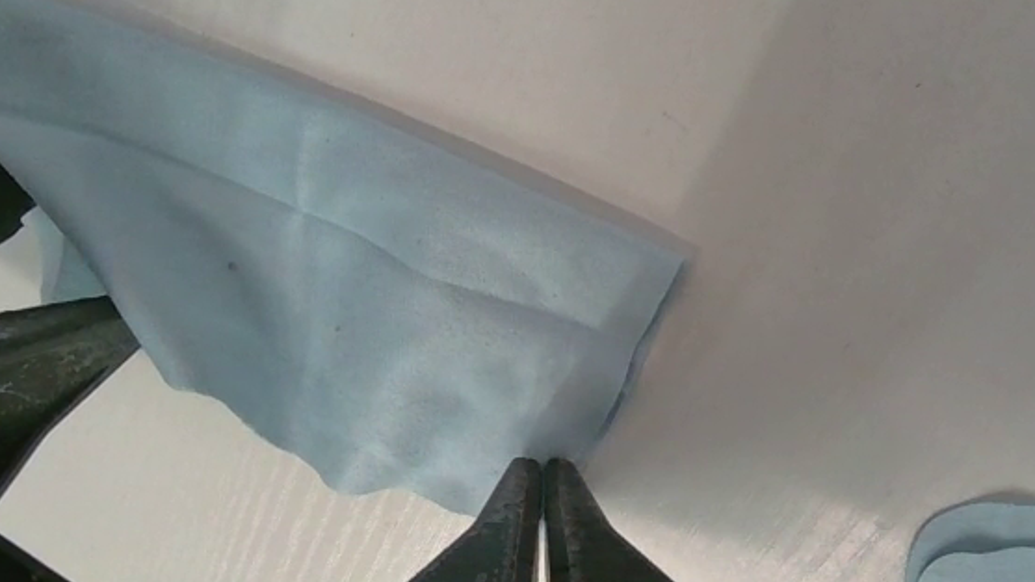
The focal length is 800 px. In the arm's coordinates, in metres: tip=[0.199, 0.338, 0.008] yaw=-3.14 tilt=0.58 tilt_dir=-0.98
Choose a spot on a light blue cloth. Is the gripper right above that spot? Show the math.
Light blue cloth: at (404, 307)
Going straight down, the gripper lands at: (545, 468)
Gap right in the image ≈ -0.025 m
Gap up in the image ≈ 0.030 m
Image right, in the arm's axes = (cos(yaw), sin(yaw)) = (cos(-3.14), sin(-3.14)) = (-1.000, -0.002)
Image up, in the arm's axes = (-sin(yaw), cos(yaw)) = (0.002, -1.000)
Move = gap right × image right + gap up × image up = -0.025 × (-1.000, -0.002) + 0.030 × (0.002, -1.000) = (0.025, -0.030) m
New position = tip + move = (0.199, 0.338) + (0.025, -0.030) = (0.224, 0.308) m
Distance to move = √(0.025² + (-0.030)²) = 0.039 m
Lined up (within 0.02 m)? 0.039 ≥ 0.02, so no
